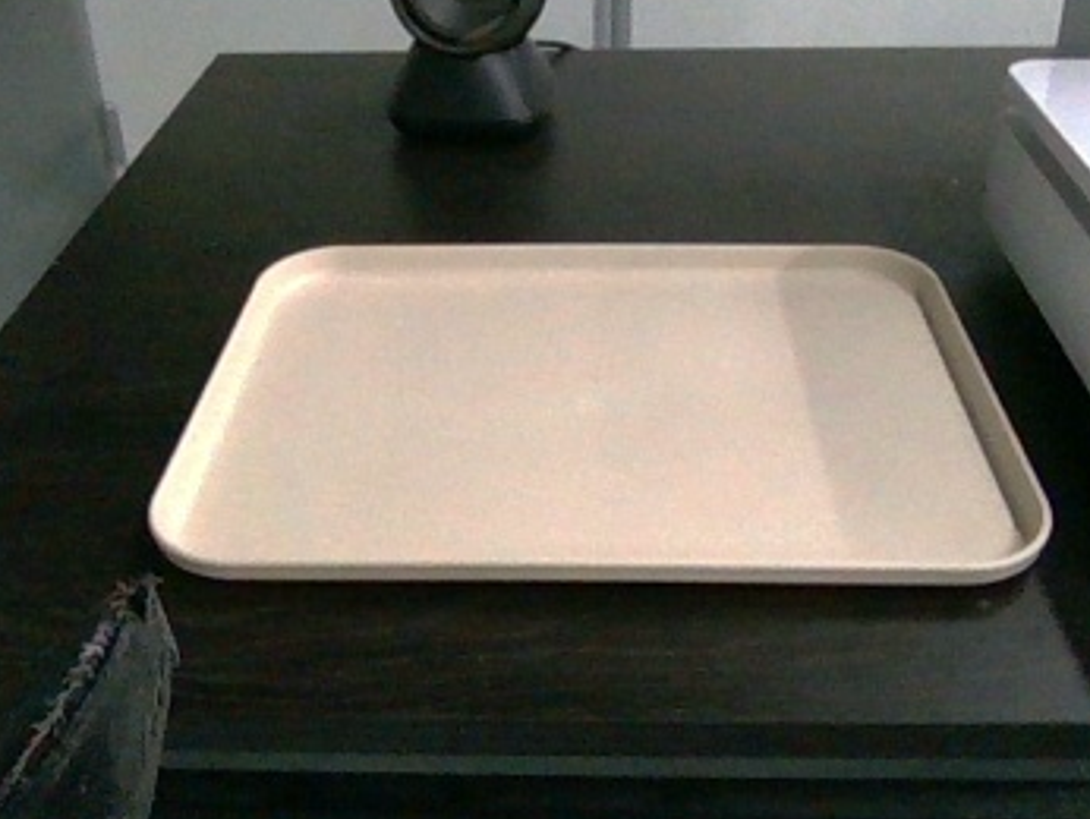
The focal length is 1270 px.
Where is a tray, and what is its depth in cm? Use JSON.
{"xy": [417, 414], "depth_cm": 50.1}
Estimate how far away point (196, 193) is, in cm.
68.1
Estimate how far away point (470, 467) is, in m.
0.470
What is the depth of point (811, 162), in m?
0.701
